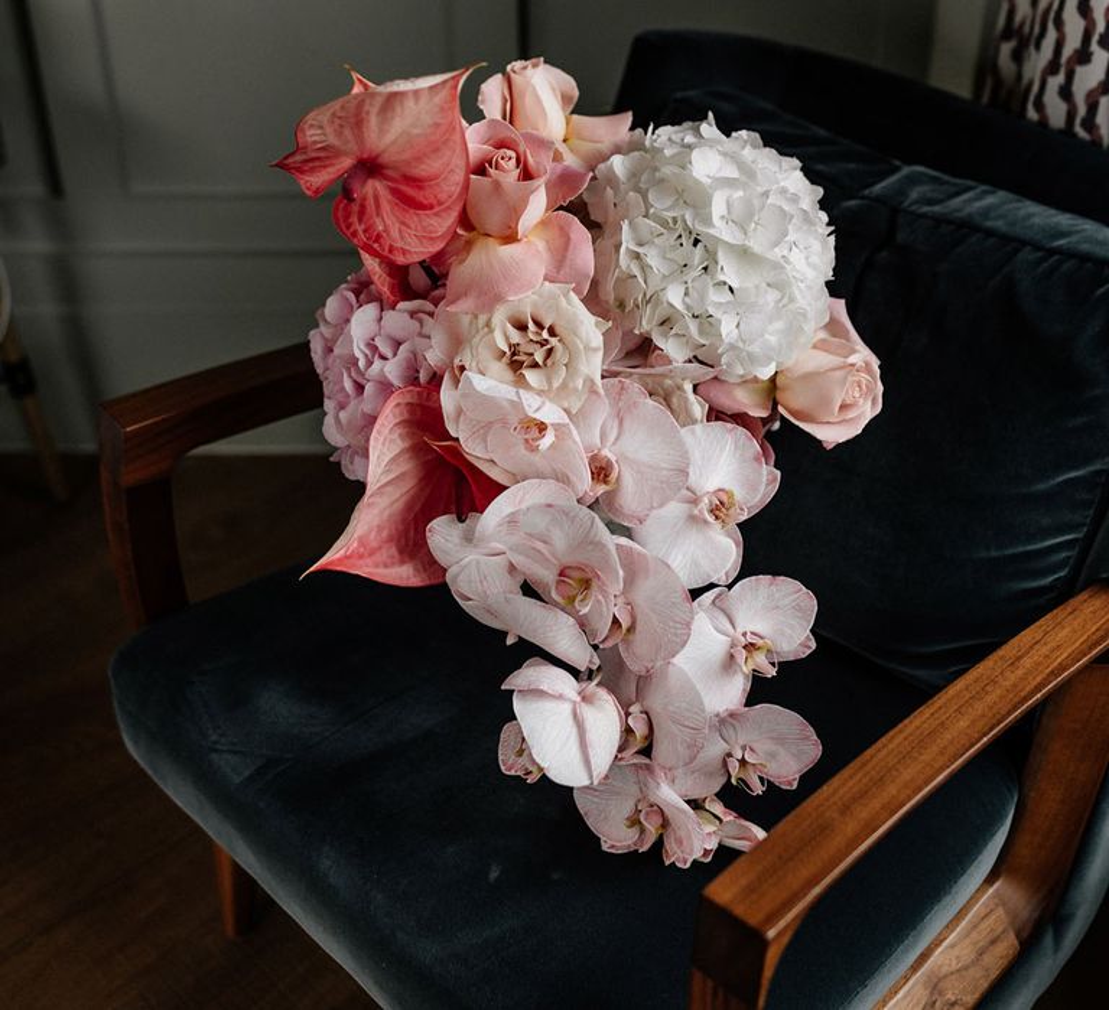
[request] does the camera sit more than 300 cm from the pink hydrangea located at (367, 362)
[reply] no
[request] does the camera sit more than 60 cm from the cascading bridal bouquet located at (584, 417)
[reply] yes
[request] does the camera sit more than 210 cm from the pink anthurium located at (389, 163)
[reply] no
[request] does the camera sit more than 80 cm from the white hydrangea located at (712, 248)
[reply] yes
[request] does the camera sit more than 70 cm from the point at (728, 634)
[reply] yes
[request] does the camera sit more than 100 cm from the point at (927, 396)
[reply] yes
